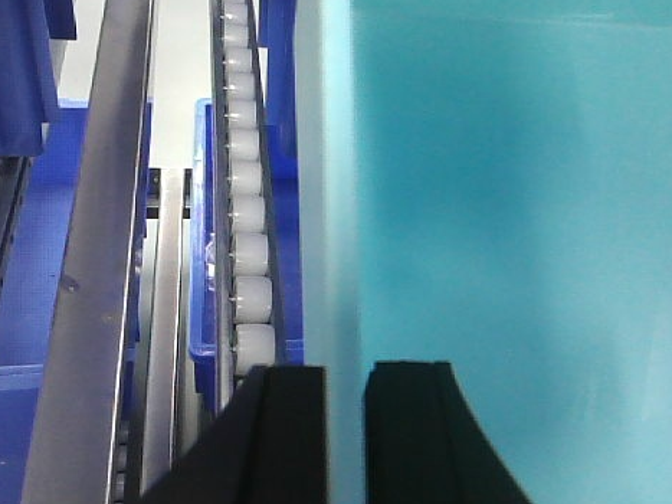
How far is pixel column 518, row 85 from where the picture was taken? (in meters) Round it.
~0.22 meters.
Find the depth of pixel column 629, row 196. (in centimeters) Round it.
~21 centimeters.
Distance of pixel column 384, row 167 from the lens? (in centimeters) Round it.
~22 centimeters.
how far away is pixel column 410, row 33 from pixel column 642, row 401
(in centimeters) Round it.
~13 centimeters.
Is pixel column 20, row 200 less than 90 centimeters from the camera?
Yes.
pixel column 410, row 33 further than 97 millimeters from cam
Yes.
